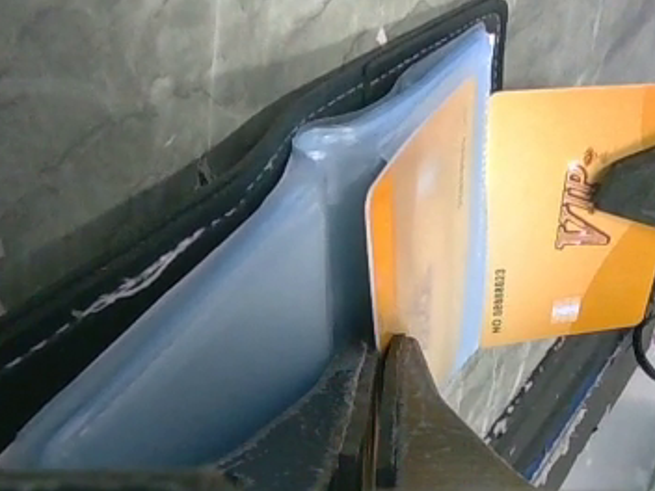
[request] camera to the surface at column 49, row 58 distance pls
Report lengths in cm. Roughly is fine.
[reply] roughly 9 centimeters
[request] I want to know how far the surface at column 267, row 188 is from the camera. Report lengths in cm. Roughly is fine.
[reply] roughly 12 centimeters
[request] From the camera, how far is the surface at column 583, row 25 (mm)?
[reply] roughly 216 millimeters
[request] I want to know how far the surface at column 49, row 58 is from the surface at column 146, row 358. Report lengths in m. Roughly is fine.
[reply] roughly 0.04 meters
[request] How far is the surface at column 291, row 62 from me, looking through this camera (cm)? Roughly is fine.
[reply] roughly 13 centimeters
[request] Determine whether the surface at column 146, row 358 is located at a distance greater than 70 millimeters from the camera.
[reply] yes
